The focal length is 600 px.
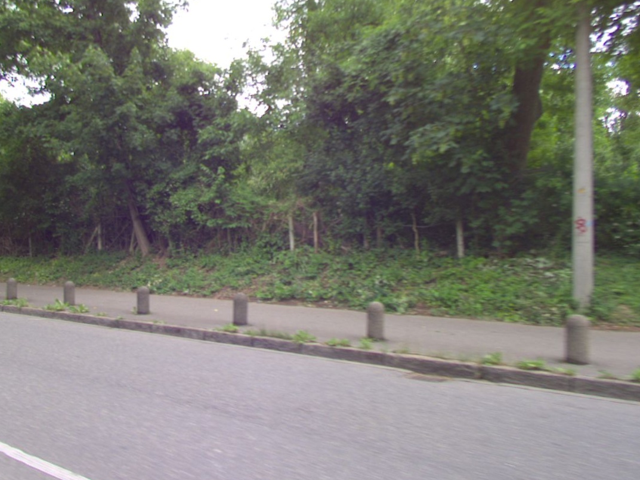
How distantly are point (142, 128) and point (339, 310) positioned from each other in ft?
28.7

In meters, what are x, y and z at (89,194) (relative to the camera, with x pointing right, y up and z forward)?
(-8.41, 1.61, 20.76)

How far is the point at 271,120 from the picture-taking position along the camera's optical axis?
16.5 metres

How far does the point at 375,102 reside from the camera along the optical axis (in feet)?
46.5

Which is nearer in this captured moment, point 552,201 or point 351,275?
point 552,201

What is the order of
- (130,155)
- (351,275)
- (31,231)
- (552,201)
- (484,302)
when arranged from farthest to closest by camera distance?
(31,231), (130,155), (351,275), (552,201), (484,302)

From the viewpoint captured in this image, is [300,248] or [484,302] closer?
[484,302]

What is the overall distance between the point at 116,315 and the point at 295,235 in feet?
19.3

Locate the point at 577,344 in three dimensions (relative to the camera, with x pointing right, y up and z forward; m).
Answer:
(3.40, -1.36, 8.85)

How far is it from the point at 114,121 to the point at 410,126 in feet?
28.8

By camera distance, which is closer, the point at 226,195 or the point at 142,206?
the point at 226,195

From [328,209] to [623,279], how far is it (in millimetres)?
6532

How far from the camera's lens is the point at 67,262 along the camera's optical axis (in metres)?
20.2

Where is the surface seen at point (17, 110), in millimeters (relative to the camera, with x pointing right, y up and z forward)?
(-11768, 4948, 21613)

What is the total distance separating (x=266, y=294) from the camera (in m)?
14.2

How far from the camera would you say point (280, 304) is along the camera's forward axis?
44.1ft

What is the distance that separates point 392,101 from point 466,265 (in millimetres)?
3668

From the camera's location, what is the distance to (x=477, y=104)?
12320 millimetres

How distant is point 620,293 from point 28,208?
18.2 meters

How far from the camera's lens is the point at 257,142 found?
57.4 feet

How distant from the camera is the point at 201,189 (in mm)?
17505

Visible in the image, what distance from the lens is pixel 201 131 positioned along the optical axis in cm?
1737

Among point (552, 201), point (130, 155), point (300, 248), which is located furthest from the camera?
point (130, 155)
